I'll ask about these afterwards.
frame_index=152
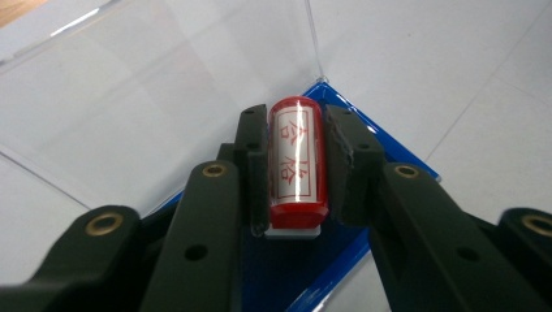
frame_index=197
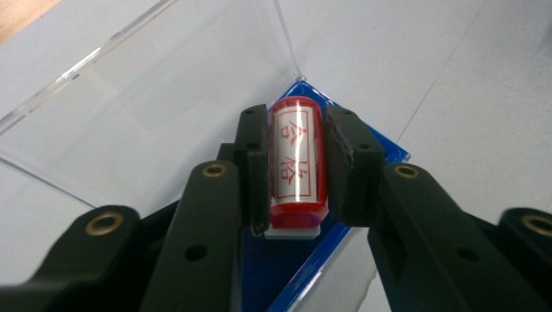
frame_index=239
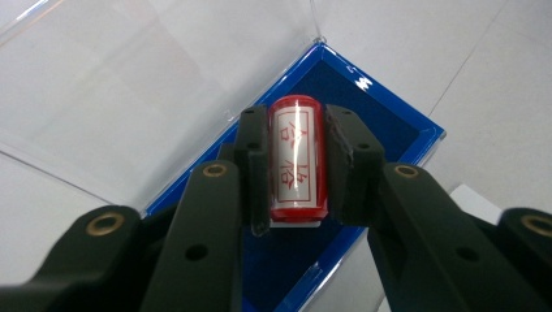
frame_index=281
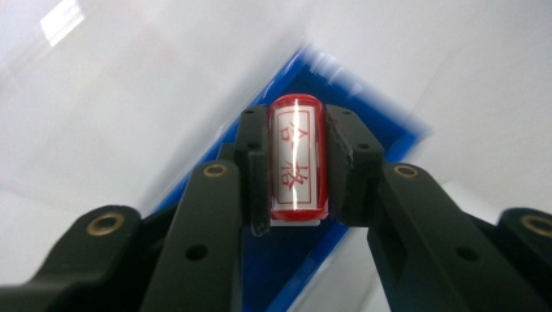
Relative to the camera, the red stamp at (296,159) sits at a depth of 4.0 inches.
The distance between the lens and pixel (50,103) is 7.4 inches.
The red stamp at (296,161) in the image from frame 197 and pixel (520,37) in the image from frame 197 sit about 9.2 inches from each other.
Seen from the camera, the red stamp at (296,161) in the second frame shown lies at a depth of 4.1 inches.
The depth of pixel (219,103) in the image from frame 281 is 7.0 inches.
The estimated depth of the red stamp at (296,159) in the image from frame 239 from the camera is 4.0 inches.
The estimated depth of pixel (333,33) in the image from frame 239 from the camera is 7.0 inches.
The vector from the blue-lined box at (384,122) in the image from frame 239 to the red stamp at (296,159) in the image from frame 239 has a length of 2.7 inches.
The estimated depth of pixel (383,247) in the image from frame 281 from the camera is 3.1 inches.
